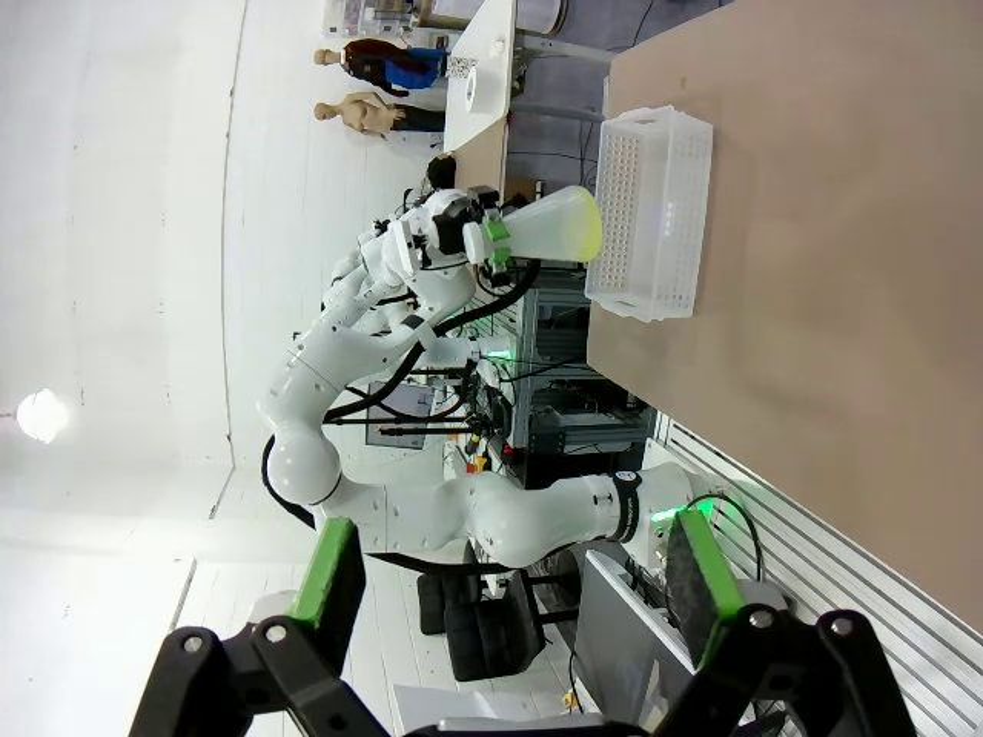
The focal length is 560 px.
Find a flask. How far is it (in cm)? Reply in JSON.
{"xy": [549, 229], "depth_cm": 68.9}
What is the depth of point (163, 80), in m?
3.764
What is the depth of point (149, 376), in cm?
430.9
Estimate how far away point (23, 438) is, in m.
3.874
